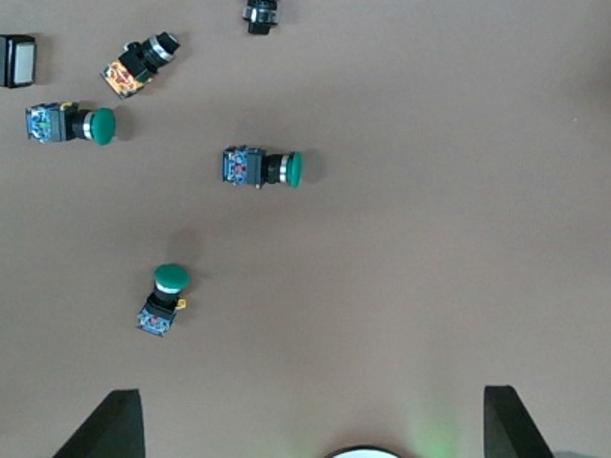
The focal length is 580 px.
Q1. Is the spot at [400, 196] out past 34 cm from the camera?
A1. Yes.

